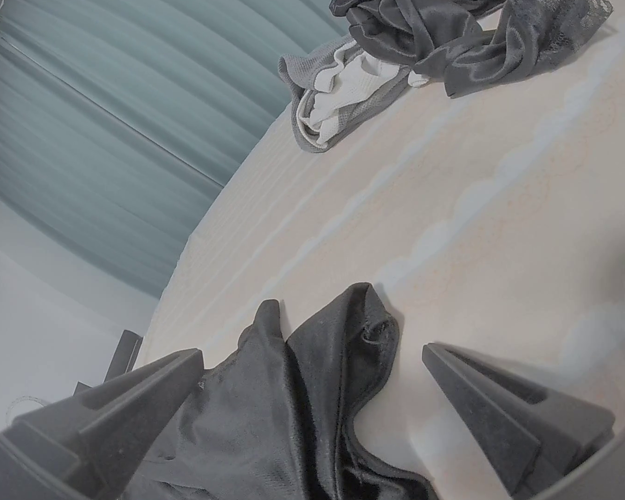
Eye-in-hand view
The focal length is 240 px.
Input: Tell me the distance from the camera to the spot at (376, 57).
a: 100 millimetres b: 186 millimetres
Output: b: 186 millimetres
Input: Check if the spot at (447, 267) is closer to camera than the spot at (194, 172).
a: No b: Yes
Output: b: Yes
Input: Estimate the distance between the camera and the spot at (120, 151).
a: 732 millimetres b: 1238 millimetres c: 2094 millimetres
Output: b: 1238 millimetres
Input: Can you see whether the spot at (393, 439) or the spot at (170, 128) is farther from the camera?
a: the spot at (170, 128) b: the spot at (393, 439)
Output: a: the spot at (170, 128)
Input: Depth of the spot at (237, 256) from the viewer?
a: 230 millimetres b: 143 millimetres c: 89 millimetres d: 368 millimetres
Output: d: 368 millimetres
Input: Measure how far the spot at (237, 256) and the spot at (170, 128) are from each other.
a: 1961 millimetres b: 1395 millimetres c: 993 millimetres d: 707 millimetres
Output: b: 1395 millimetres
